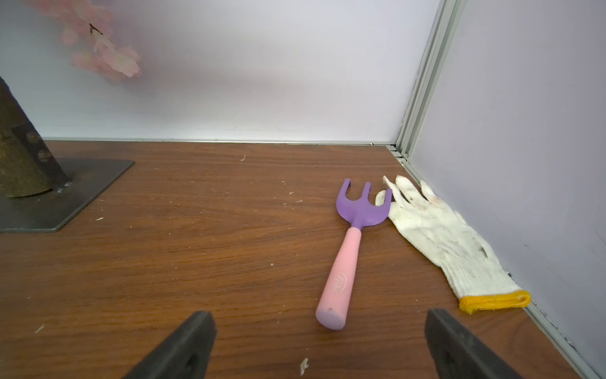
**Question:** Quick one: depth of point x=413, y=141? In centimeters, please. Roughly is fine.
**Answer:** around 51 centimetres

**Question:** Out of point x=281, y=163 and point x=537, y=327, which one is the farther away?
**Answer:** point x=281, y=163

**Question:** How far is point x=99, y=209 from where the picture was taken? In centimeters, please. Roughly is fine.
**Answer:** around 29 centimetres

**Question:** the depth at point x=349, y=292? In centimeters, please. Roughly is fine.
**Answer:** around 20 centimetres

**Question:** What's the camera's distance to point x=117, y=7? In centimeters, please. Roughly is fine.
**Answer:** around 35 centimetres

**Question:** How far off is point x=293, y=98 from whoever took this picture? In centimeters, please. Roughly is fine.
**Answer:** around 46 centimetres

